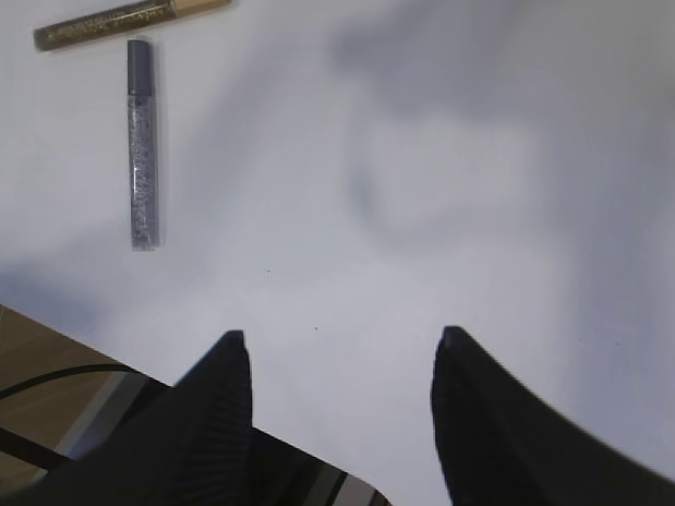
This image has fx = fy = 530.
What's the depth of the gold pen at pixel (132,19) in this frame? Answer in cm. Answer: 32.4 cm
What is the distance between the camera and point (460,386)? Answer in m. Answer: 0.098 m
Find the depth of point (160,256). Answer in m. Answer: 0.358 m
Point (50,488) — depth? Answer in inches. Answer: 2.6 in
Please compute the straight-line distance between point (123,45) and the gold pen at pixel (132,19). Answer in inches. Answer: 0.8 in
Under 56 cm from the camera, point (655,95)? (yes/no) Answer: yes
